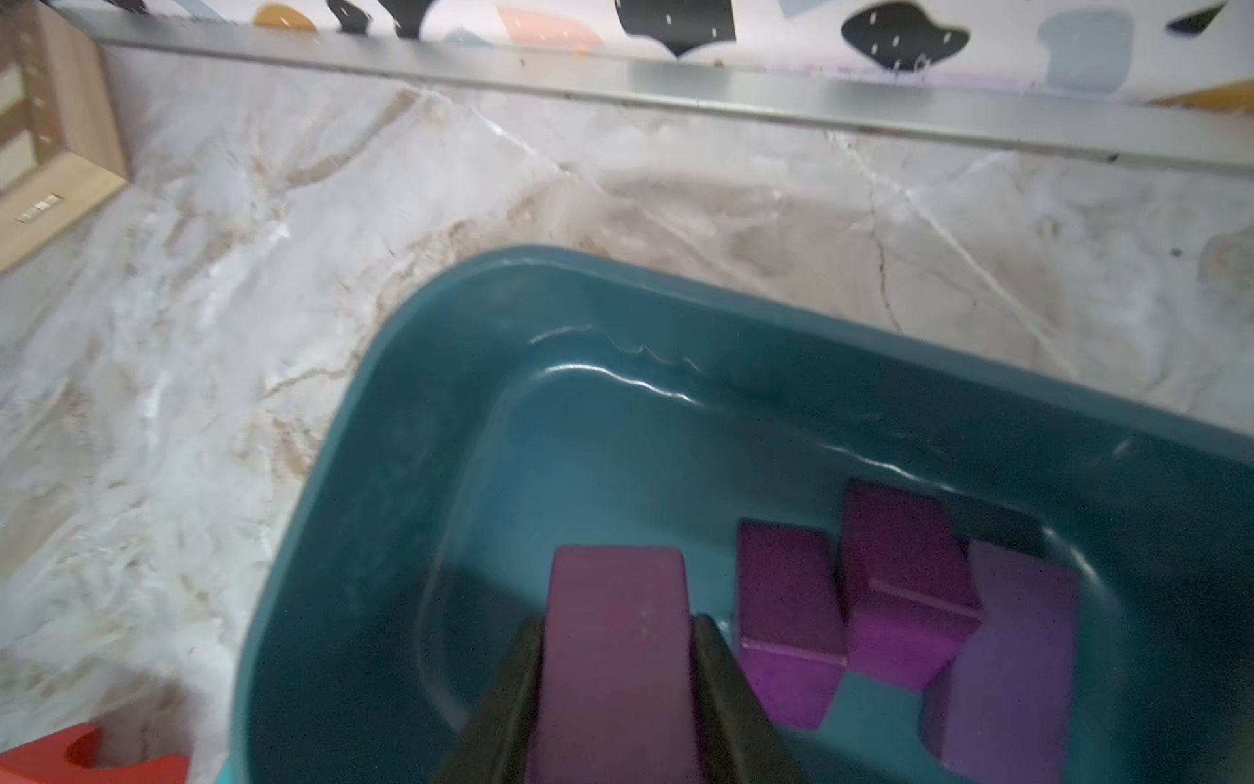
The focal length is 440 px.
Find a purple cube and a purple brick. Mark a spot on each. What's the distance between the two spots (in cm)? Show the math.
Purple cube: pixel (790, 638), depth ≈ 12.3 cm
Purple brick: pixel (908, 589), depth ≈ 12.4 cm
Gap in the image plane ≈ 3.6 cm
Depth gap = 12.4 − 12.3 = 0.1 cm
Total distance = √(gap in the image plane² + depth gap²) = √(3.6² + 0.1²) = 3.6 cm
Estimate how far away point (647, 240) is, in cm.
19.1
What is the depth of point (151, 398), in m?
0.224
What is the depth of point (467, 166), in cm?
21.7
